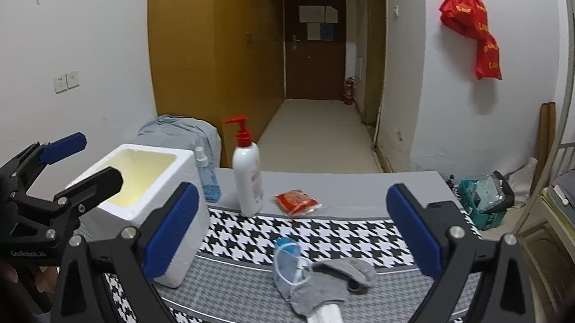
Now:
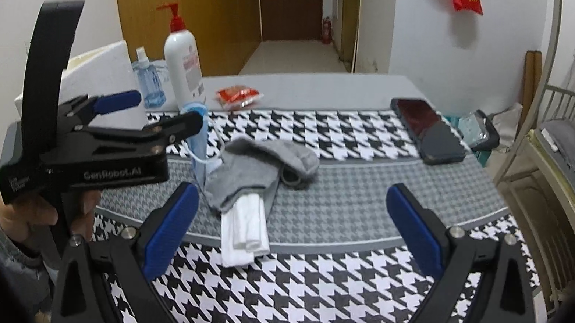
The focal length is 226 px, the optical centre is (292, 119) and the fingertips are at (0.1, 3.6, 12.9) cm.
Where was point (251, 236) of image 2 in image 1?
out of view
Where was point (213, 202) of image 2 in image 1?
[300, 310]
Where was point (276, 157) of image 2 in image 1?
[347, 275]
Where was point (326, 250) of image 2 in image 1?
out of view
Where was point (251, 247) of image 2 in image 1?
out of view
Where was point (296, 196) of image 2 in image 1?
[358, 299]
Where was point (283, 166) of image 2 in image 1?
[350, 279]
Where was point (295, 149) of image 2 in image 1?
[358, 265]
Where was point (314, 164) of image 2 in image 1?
[374, 277]
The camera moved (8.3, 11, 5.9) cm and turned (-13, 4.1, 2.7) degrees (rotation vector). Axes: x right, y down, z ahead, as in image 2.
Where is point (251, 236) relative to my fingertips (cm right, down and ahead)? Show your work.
In image 1: out of view, so can't triangulate
Estimated depth ~ 16.2 cm
Right of the camera ~ -3.3 cm
Down from the camera ~ 9.4 cm
From the fingertips = (right, down, depth) - fingertips = (-3.3, 9.4, 16.2) - (0.1, 3.6, 12.9) = (-3.4, 5.8, 3.3) cm
Is that point where the fingertips would close? no
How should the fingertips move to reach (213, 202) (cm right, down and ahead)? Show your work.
In image 1: (300, 310)
Lens distortion: too large to triangulate
Estimated depth ~ 20.4 cm
Right of the camera ~ -7.8 cm
Down from the camera ~ 8.3 cm
From the fingertips = (right, down, depth) - fingertips = (-7.8, 8.3, 20.4) - (0.1, 3.6, 12.9) = (-7.9, 4.7, 7.5) cm
Is that point where the fingertips would close? no
